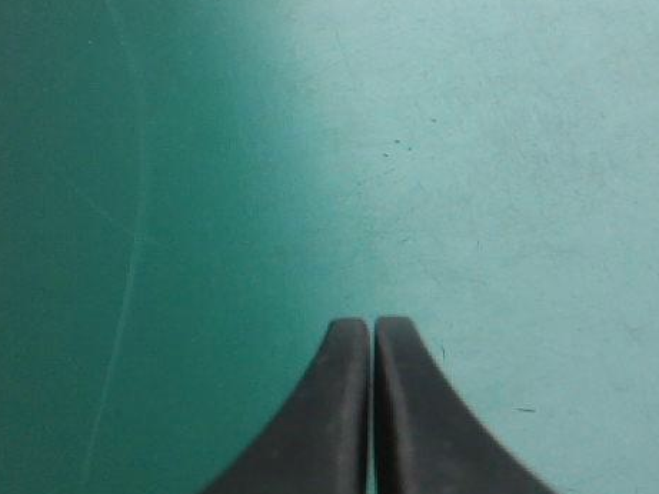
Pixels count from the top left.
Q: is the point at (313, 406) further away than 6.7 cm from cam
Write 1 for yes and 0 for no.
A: 1
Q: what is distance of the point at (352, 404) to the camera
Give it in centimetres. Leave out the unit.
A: 9.1
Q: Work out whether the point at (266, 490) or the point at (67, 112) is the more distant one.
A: point at (67, 112)
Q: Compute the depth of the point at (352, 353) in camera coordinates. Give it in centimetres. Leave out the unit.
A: 10.3
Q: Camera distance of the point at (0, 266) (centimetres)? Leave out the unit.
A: 41.6
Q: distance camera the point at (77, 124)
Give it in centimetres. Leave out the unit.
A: 46.1
